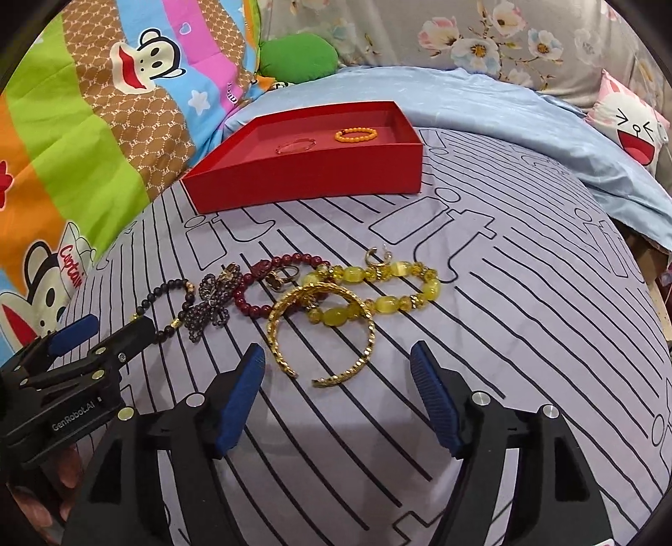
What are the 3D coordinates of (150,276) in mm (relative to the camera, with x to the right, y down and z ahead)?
(-182, -6, 206)

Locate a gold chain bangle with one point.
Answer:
(321, 332)

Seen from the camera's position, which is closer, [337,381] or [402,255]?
[337,381]

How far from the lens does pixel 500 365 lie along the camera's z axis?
0.385ft

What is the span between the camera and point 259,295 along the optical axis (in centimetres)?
17.5

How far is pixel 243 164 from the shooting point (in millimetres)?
211

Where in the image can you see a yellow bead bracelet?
(378, 294)

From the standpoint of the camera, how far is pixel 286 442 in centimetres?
11.0

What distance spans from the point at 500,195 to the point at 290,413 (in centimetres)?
26.4

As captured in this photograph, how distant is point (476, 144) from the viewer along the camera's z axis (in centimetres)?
31.0

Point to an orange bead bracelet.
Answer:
(356, 135)

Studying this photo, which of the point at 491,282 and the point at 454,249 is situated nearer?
the point at 491,282

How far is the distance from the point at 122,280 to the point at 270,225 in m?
0.18

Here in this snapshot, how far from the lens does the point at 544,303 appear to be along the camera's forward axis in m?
0.13

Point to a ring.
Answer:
[282,275]

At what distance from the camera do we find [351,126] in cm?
38.0

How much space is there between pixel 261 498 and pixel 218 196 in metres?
0.26

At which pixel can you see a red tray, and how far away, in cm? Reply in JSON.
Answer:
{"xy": [307, 181], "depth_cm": 22.5}

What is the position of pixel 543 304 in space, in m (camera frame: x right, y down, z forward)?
(0.138, 0.014, 0.134)

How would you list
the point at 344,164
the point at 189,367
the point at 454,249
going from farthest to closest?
the point at 344,164, the point at 454,249, the point at 189,367

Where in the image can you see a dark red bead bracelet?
[256, 290]

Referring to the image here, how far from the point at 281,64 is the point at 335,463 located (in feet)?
3.74

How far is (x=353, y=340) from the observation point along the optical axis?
0.472 ft
